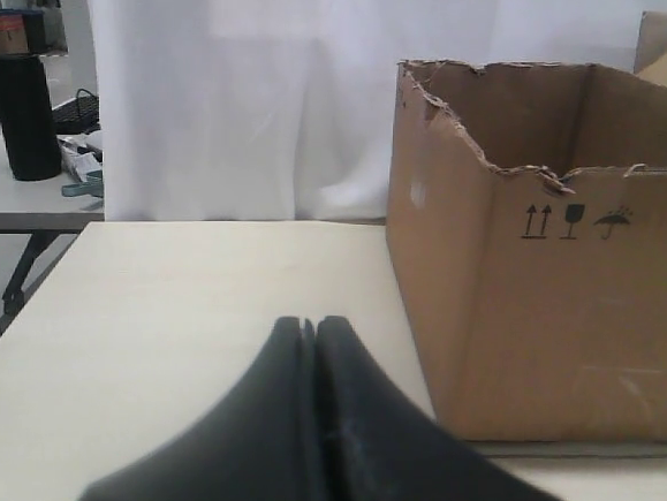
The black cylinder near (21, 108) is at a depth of 89.1 centimetres.
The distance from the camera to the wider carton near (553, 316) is 32.1 centimetres.
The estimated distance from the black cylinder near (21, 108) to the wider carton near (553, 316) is 88.0 centimetres.
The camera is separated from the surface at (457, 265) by 34.6 centimetres.
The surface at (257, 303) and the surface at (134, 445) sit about 18.1 centimetres from each other.
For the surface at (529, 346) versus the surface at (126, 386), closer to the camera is the surface at (529, 346).
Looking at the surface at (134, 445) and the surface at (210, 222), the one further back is the surface at (210, 222).
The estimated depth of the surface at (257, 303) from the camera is 53.3 centimetres.
